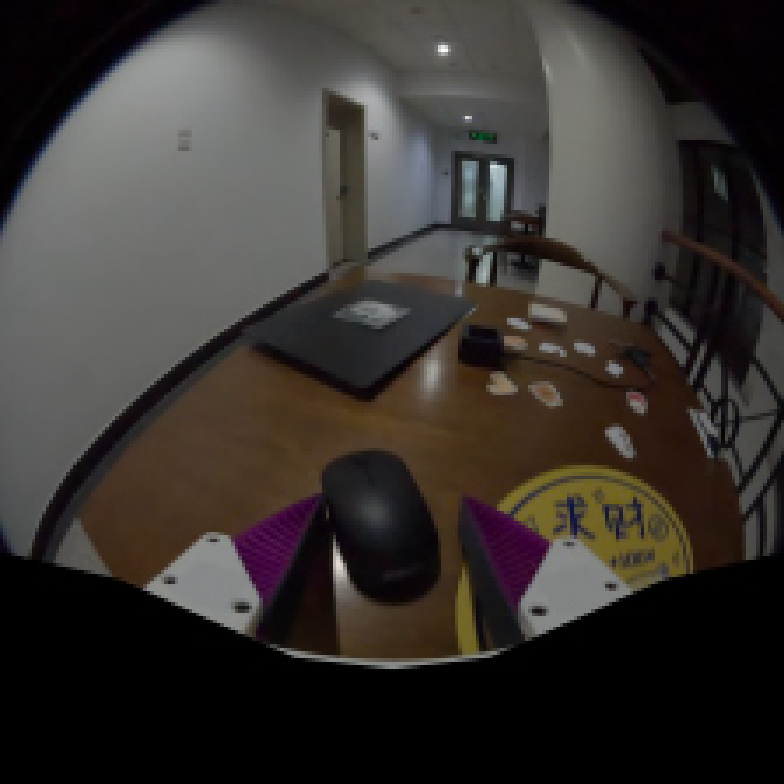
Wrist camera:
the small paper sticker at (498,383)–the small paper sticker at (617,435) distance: 15.0 centimeters.
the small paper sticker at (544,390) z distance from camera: 31.6 centimeters.
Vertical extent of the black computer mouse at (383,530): 5.5 centimeters.
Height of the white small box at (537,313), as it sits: 2.0 centimeters.
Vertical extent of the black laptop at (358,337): 2.0 centimeters.
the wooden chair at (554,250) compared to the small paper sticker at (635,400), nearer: The small paper sticker.
